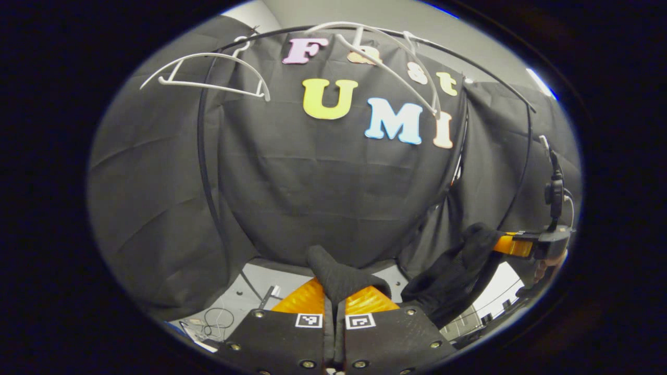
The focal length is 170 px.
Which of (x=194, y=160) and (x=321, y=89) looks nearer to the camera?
(x=194, y=160)

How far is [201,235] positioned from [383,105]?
138.4 cm

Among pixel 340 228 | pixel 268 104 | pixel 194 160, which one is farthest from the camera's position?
pixel 340 228

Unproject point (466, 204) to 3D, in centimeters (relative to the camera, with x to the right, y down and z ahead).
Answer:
(95.3, 13.5, 91.1)

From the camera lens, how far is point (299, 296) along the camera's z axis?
0.09 meters

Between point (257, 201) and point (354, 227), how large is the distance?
2.173 feet

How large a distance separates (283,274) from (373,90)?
158.4 cm

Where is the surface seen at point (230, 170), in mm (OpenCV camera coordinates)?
(-649, -132, 899)

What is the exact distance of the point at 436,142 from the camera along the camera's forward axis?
3.111ft

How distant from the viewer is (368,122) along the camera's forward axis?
88.6cm

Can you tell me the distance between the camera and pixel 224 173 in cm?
89.8

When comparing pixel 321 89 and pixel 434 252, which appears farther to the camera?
pixel 434 252

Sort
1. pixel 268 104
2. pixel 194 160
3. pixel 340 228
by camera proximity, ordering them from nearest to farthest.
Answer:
pixel 194 160 < pixel 268 104 < pixel 340 228

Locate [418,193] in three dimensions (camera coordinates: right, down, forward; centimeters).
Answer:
(57.9, 3.9, 103.3)

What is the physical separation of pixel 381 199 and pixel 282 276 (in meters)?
0.96

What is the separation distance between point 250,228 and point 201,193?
1.549 ft

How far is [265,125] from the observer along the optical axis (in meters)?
0.85

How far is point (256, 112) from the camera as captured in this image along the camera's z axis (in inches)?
31.99

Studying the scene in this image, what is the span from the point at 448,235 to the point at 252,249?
60.84 inches

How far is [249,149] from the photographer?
879 mm

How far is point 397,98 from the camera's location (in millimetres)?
857

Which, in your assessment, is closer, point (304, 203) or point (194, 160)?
point (194, 160)

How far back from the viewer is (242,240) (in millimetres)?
1031
